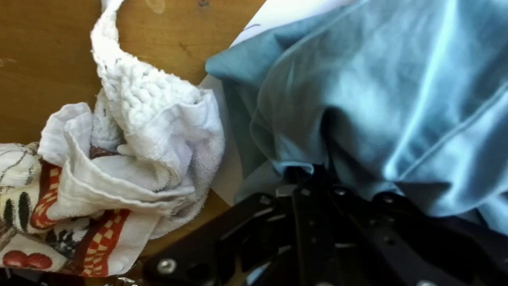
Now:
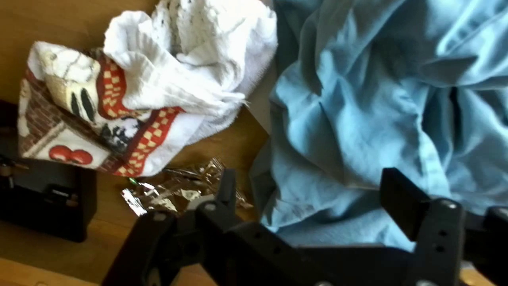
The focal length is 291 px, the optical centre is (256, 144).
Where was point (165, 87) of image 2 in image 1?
[84, 195]
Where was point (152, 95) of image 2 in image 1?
[72, 205]
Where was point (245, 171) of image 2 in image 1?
hidden
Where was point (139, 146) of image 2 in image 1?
[89, 251]
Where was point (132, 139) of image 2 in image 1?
[80, 243]
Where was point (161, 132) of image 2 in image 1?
[112, 234]
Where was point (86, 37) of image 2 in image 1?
hidden
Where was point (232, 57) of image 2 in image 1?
[155, 156]
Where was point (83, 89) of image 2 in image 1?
[23, 194]
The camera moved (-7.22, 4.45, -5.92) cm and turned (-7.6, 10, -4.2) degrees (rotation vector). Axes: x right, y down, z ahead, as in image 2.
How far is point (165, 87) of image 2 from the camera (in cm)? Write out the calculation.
Same point in image 1: (84, 195)
Lens distortion: small
Corrected for the turn = (84, 195) rotated by (7.6, -10, 4.2) degrees = (7, 144)
Shift in x = 7 - 165 = -158 px
Pixels from centre = 7 - 256 = -249 px
Depth = (focal length * move right - pixels from centre * move ahead) / shift = (291 * (-7.22) - (-249) * (-5.92)) / (-158) = (-2101.02 - 1474.08) / (-158) = -3575.1 / (-158) = 22.6 cm
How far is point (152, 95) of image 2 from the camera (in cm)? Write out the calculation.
Same point in image 1: (72, 205)
Lens distortion: small
Corrected for the turn = (72, 205) rotated by (7.6, -10, 4.2) degrees = (-8, 154)
Shift in x = -8 - 152 = -160 px
Pixels from centre = -8 - 256 = -264 px
Depth = (focal length * move right - pixels from centre * move ahead) / shift = (291 * (-7.22) - (-264) * (-5.92)) / (-160) = (-2101.02 - 1562.88) / (-160) = -3663.9 / (-160) = 22.9 cm
